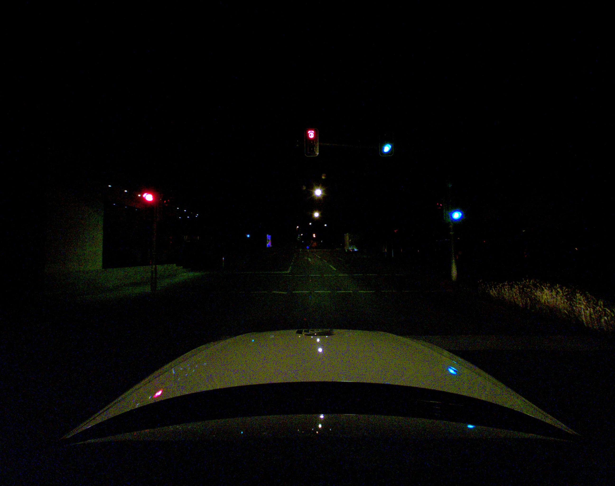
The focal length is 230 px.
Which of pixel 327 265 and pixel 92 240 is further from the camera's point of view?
pixel 327 265

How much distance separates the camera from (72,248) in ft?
21.2

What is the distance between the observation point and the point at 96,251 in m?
7.13

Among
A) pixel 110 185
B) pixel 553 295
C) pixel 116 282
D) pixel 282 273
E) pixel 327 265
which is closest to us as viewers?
pixel 553 295

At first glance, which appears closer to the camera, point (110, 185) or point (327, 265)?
point (110, 185)

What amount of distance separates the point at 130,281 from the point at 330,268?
9.89 meters

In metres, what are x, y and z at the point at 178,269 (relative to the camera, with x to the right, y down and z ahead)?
(-6.56, 1.36, 11.29)

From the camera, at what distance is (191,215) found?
1166cm

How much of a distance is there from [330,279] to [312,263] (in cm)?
866

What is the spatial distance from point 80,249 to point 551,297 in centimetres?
1216

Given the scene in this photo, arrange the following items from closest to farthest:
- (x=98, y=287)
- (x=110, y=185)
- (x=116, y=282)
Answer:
(x=110, y=185) → (x=98, y=287) → (x=116, y=282)

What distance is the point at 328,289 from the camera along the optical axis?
765cm

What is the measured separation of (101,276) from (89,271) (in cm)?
42

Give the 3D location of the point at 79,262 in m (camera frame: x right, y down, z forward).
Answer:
(-6.67, 0.58, 6.62)

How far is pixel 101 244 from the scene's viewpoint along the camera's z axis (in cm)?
731

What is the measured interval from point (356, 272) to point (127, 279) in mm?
9831

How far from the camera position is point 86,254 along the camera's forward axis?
682 centimetres

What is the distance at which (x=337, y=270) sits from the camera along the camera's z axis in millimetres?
13182

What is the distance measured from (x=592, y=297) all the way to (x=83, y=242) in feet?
41.3

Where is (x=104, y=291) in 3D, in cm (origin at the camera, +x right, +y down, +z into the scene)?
(-649, 154, 718)

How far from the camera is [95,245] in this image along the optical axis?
7126mm

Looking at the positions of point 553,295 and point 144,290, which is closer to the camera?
point 553,295

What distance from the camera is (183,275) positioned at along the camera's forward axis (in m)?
10.8
